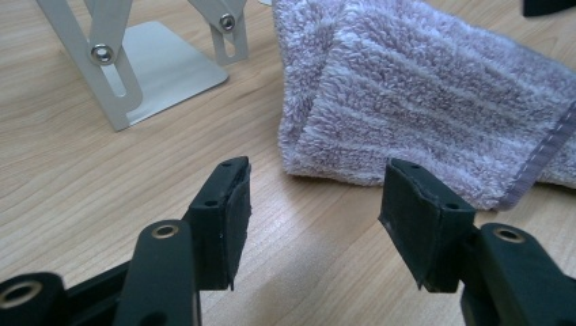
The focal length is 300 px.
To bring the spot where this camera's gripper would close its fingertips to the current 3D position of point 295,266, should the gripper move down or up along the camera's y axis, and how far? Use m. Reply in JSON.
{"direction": "down", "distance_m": 0.042}

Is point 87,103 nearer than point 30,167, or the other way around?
point 30,167

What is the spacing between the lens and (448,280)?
0.07m

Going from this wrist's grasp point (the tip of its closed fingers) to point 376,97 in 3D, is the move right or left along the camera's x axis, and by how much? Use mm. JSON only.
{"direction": "right", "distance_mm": 31}

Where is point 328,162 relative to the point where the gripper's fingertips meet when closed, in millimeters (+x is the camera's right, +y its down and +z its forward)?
(10, -3, 33)

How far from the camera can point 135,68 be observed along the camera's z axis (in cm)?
22.9

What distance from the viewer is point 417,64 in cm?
12.9

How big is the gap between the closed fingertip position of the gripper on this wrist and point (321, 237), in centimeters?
4.0

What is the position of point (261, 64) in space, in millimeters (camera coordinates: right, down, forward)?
(-21, -78, 232)

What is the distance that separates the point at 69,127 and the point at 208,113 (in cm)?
8.6

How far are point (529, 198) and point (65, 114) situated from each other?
27.7 centimetres

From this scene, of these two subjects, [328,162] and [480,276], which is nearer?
[480,276]

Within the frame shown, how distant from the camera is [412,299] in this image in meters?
0.12

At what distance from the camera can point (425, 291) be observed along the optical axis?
4.69 inches

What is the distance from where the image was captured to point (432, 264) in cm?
7.3

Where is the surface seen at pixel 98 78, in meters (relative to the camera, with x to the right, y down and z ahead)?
(-0.102, -0.046, 0.157)

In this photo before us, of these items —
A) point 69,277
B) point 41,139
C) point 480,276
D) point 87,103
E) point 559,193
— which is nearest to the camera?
point 480,276

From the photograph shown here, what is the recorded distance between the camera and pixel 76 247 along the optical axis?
0.13m

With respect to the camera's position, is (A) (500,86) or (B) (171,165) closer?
(A) (500,86)

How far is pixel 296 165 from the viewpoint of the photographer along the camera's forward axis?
0.485 feet

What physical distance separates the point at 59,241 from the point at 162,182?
51mm

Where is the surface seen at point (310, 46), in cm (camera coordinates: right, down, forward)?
(1.1, -5.6, 14.1)

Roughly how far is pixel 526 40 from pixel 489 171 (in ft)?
0.64

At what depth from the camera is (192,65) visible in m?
0.23

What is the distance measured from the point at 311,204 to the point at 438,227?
81 mm

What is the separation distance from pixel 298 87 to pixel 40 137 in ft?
0.53

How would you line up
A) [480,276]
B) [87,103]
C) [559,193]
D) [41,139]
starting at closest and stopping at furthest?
1. [480,276]
2. [559,193]
3. [41,139]
4. [87,103]
